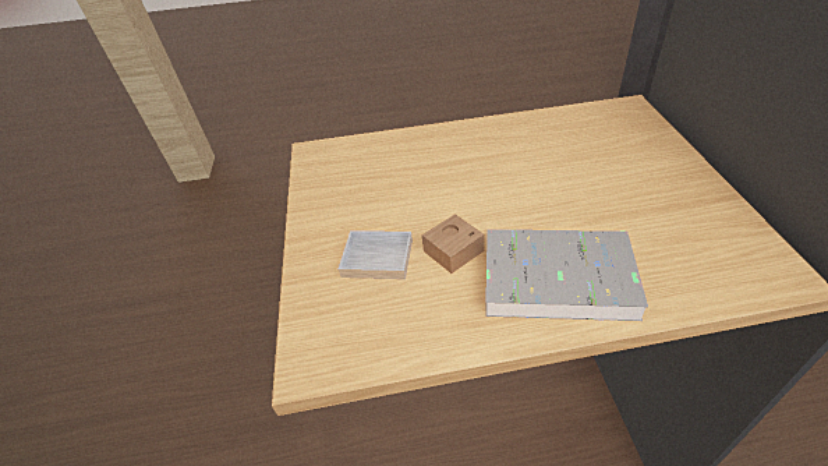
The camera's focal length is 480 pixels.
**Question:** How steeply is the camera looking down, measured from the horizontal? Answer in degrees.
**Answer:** 43

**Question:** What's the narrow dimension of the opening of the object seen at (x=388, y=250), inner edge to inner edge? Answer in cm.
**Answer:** 7.4

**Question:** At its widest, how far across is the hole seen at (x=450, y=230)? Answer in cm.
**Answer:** 2.5

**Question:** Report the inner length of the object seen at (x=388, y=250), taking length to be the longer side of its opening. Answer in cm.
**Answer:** 8.9

